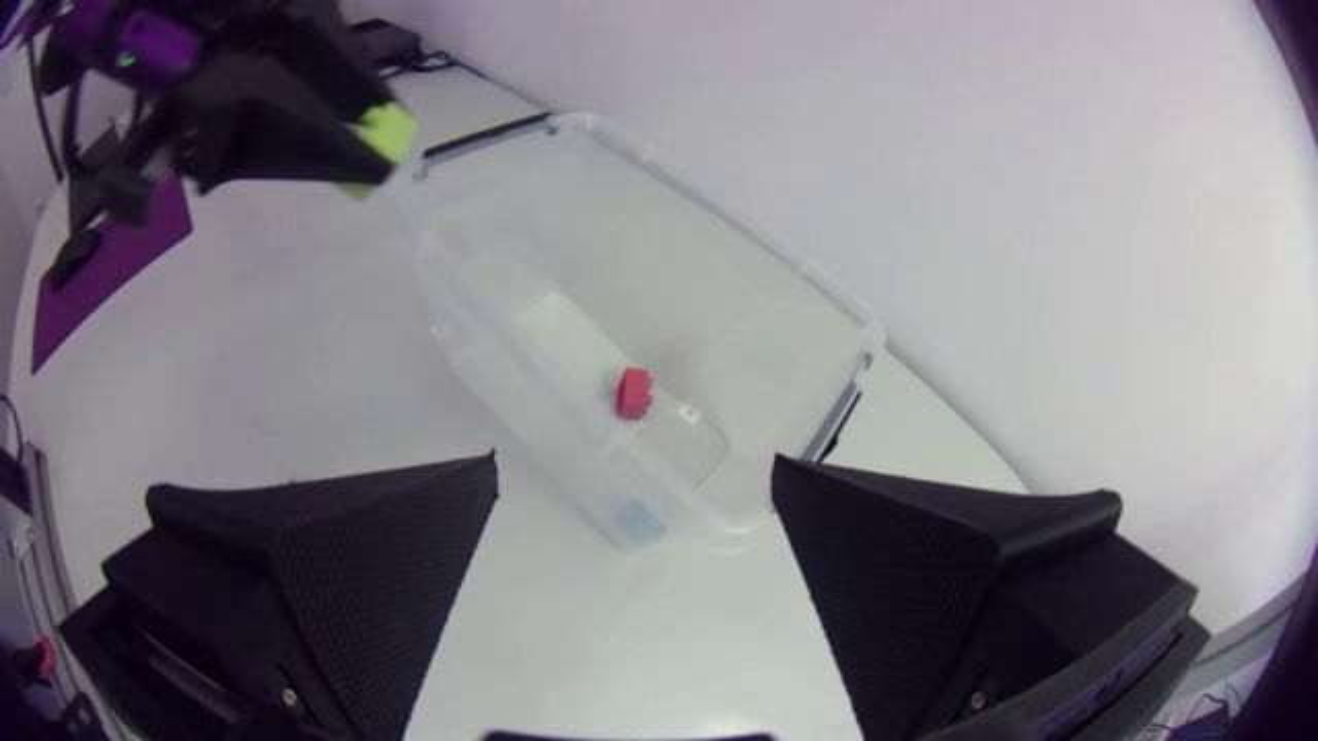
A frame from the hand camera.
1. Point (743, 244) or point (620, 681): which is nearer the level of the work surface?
Point (620, 681).
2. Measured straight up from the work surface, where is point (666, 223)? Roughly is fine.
14 cm.
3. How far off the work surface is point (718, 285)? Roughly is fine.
12 cm.
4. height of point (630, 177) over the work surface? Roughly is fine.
15 cm.
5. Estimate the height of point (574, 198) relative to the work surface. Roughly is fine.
11 cm.
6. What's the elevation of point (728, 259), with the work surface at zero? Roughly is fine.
14 cm.
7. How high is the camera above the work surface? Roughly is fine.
34 cm.
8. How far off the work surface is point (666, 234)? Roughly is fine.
13 cm.
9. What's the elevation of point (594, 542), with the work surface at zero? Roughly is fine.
0 cm.
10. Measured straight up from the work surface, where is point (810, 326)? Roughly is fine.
14 cm.
